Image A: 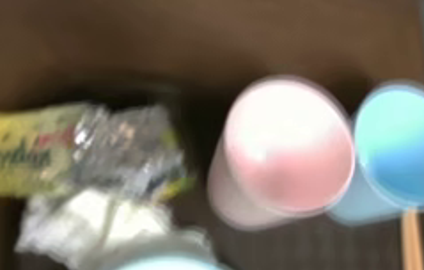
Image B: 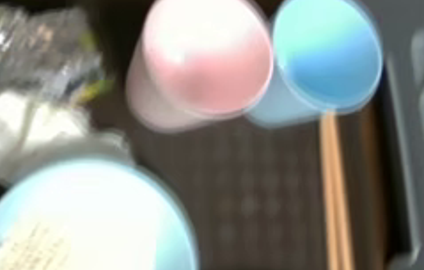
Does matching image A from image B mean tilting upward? yes
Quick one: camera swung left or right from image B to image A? left
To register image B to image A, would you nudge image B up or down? down
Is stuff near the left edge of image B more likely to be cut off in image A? no
